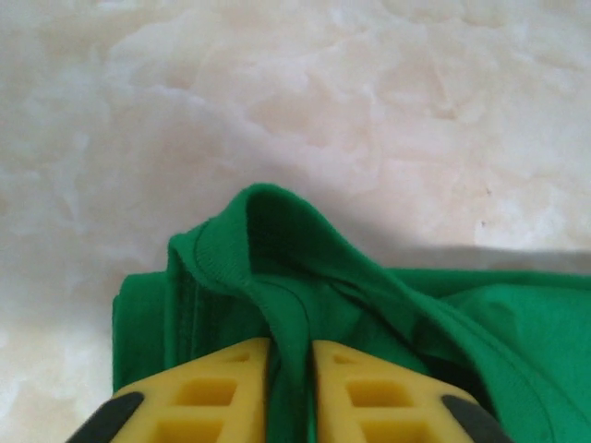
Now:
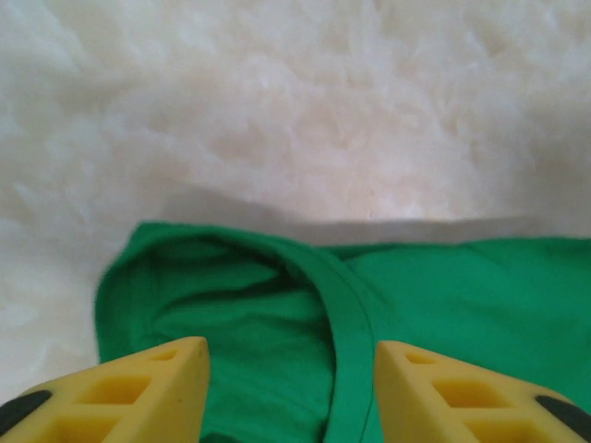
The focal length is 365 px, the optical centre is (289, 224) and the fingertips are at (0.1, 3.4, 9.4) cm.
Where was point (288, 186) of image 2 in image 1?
[361, 177]
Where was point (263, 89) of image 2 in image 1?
[335, 26]
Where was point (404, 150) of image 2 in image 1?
[543, 129]
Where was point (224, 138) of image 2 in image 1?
[275, 100]
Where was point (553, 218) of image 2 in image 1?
out of view
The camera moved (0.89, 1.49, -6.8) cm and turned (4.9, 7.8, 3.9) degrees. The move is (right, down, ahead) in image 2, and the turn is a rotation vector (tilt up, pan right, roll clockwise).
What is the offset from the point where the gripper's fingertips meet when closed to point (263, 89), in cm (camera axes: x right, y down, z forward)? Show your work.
Match in image 1: (335, 26)
Lens distortion: small
Without the rotation = (335, 26) rotated by (-4.9, -7.8, -3.9) degrees = (272, 65)
Parallax in y = 65 - 89 = -24 px
Pixels from centre = 65 - 224 = -159 px
Depth = (focal length · move down - pixels from centre · move ahead) / parallax = (365 · 1.49 - (-159) · (-6.8)) / (-24) = (543.85 - 1081.2) / (-24) = -537.35 / (-24) = 22.4 cm
Right of the camera = (x - centre x) · depth / focal length = (263 - 289) · 22.4 / 365 = -1.6 cm
Down from the camera = (y - centre y) · depth / focal length = (89 - 224) · 22.4 / 365 = -8.3 cm
Offset = (right, down, depth) - fingertips = (-1.6, -8.3, 22.4) - (0.1, 3.4, 9.4) = (-1.7, -11.7, 13.0) cm
Would closing now pinch that exact spot? no
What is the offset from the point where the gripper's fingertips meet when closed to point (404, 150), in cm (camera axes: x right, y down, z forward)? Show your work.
Match in image 1: (543, 129)
Lens distortion: small
Without the rotation = (543, 129) rotated by (-4.9, -7.8, -3.9) degrees = (466, 154)
Parallax in x = 466 - 404 = 62 px
Pixels from centre = 466 - 289 = 177 px
Depth = (focal length · move right - pixels from centre · move ahead) / parallax = (365 · 0.89 - 177 · (-6.8)) / 62 = (324.85 - (-1203.6)) / 62 = 1528.45 / 62 = 24.7 cm
Right of the camera = (x - centre x) · depth / focal length = (404 - 289) · 24.7 / 365 = 7.8 cm
Down from the camera = (y - centre y) · depth / focal length = (150 - 224) · 24.7 / 365 = -5.0 cm
Offset = (right, down, depth) - fingertips = (7.8, -5.0, 24.7) - (0.1, 3.4, 9.4) = (7.7, -8.4, 15.3) cm
Would closing now pinch that exact spot? no
